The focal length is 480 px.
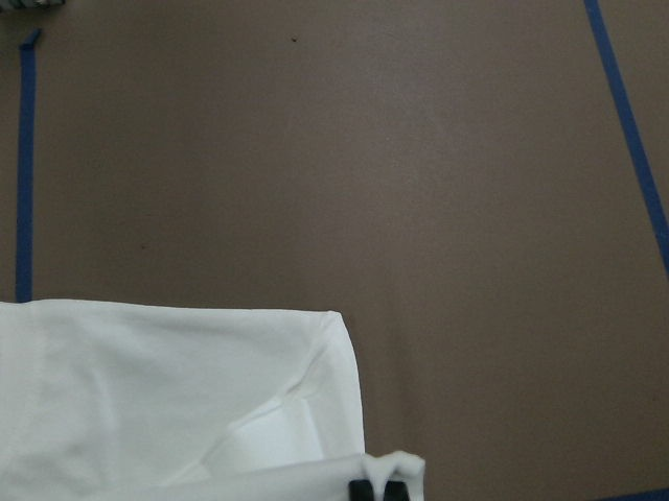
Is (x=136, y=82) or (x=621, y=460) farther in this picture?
(x=136, y=82)

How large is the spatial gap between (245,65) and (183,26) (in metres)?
0.06

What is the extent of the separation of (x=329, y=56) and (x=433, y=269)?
165 mm

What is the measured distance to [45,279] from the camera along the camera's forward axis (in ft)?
0.98

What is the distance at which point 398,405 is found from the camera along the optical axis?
28.0 cm

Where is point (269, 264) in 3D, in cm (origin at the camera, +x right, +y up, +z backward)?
(-4.2, -1.0, -30.1)

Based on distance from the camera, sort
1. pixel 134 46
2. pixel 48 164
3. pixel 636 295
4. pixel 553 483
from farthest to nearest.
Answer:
pixel 134 46 → pixel 48 164 → pixel 636 295 → pixel 553 483

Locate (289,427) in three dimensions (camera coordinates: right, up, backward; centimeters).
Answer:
(-2.7, -10.2, -27.7)

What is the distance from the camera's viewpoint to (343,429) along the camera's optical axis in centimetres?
27.6

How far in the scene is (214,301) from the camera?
11.63 inches

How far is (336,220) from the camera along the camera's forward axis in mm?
308

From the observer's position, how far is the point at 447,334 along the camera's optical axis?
0.952ft

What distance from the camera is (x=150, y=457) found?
0.27 metres

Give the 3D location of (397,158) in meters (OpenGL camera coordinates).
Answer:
(0.041, 0.060, -0.319)

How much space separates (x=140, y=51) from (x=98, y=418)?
244 millimetres

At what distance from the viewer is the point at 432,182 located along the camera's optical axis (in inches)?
12.39

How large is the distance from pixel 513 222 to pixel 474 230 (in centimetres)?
2.6

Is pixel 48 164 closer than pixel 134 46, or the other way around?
pixel 48 164

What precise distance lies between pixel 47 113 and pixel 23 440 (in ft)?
0.69

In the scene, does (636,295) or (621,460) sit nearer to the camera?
(621,460)

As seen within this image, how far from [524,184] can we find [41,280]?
1.020 ft

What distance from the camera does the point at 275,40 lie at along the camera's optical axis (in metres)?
0.34

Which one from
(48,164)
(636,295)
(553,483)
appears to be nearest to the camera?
(553,483)
